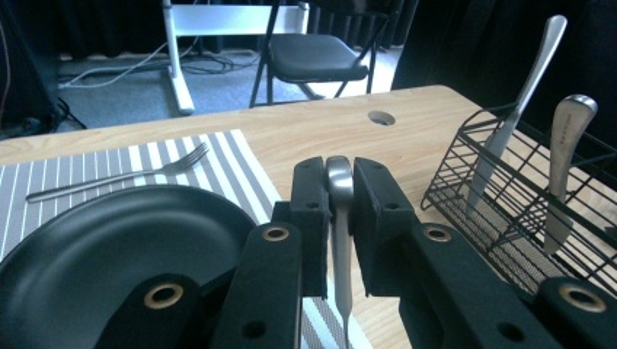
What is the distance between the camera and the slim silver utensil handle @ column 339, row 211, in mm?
95
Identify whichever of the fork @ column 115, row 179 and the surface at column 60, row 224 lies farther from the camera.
fork @ column 115, row 179
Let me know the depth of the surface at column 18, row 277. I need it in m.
0.249
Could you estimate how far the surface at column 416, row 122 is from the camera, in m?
0.566
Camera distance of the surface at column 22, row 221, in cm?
31.1
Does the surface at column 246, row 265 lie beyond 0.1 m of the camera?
No
